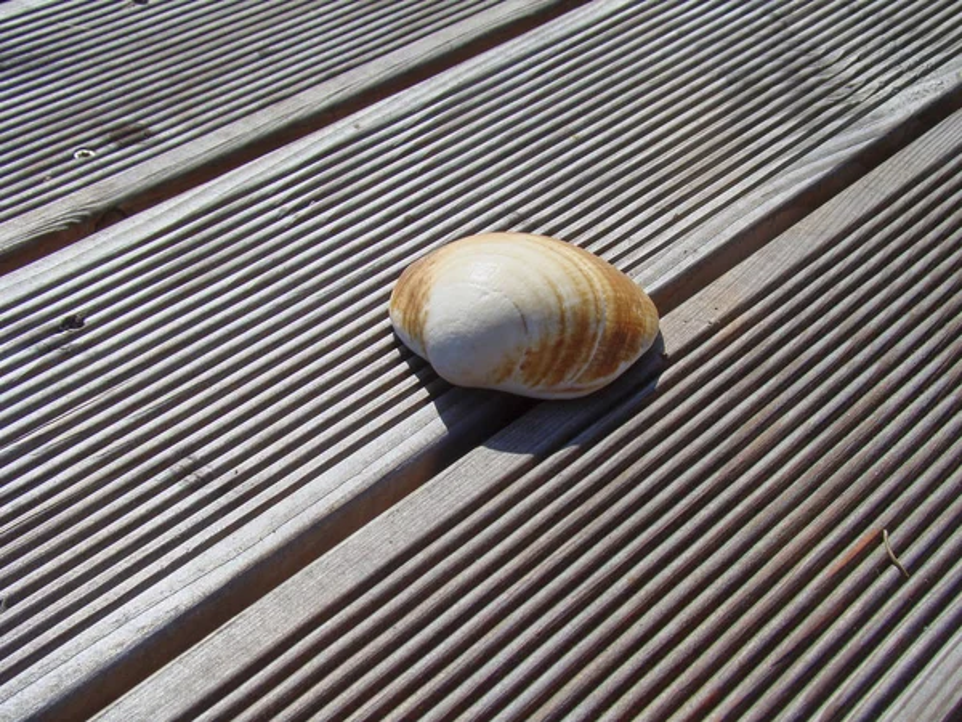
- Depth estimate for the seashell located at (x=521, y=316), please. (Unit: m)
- 0.438 meters.
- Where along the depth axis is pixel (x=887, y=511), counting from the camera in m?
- 0.421 meters.
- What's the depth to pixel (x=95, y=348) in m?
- 0.465 meters.
